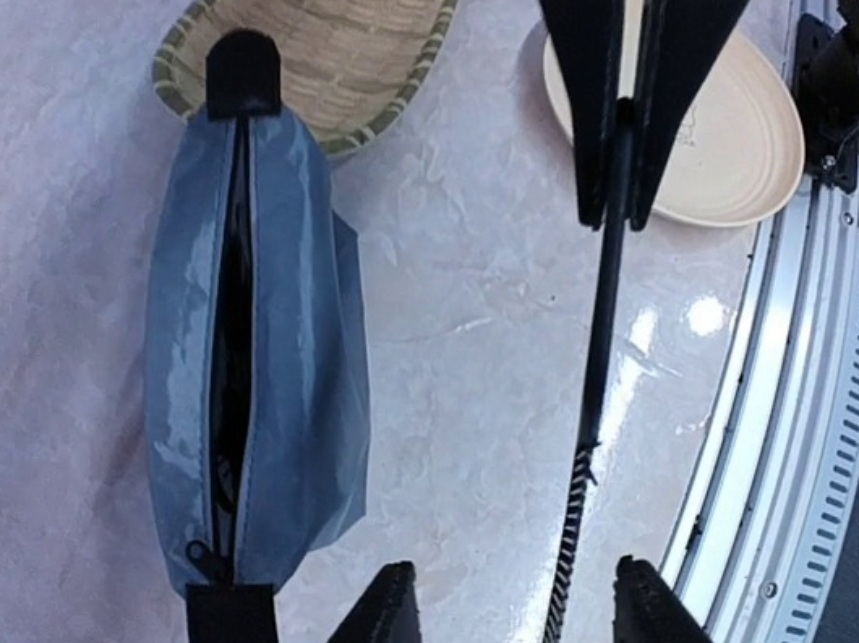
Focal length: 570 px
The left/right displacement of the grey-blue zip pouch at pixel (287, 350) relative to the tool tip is 8.0 cm to the left.
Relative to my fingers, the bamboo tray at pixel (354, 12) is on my left.
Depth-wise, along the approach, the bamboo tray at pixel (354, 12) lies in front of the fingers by 33.0 cm.
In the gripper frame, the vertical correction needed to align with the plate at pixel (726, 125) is 3.5 cm up.
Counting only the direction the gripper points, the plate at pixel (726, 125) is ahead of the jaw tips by 33.9 cm.
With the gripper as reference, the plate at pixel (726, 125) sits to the right.
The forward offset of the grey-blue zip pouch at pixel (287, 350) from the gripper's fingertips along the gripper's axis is 10.6 cm.
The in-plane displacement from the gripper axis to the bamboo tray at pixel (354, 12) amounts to 10.3 cm to the left and 11.3 cm up.
